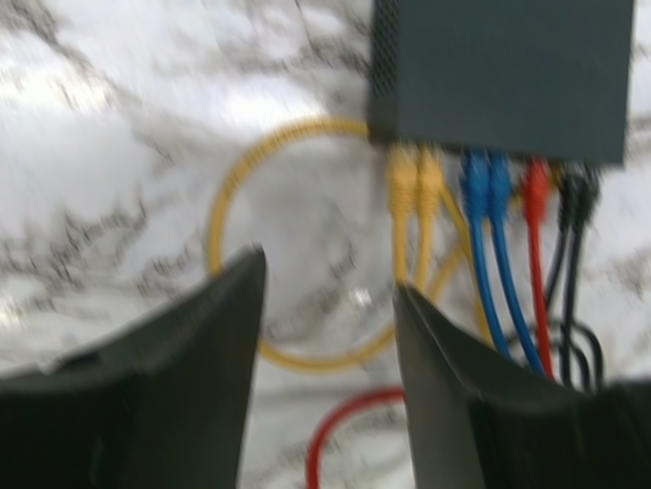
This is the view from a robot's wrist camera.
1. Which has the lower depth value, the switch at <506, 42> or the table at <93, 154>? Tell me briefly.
The table is the nearer one.
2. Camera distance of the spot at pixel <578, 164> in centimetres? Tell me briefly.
Roughly 27 centimetres.
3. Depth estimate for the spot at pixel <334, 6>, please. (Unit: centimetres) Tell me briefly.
23 centimetres from the camera.
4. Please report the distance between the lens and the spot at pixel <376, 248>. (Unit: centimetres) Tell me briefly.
The spot at pixel <376, 248> sits about 26 centimetres away.
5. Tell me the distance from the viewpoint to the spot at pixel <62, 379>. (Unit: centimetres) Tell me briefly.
Close to 7 centimetres.
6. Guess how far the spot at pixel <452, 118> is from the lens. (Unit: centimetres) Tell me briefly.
Approximately 23 centimetres.
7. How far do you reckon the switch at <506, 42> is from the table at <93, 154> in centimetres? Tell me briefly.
roughly 20 centimetres
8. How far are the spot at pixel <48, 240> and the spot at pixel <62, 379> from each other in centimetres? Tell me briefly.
Best guess: 15 centimetres.
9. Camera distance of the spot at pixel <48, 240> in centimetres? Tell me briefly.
20 centimetres.
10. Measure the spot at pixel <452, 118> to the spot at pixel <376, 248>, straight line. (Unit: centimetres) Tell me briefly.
Close to 8 centimetres.
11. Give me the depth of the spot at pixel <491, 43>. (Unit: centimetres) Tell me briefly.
The spot at pixel <491, 43> sits about 23 centimetres away.
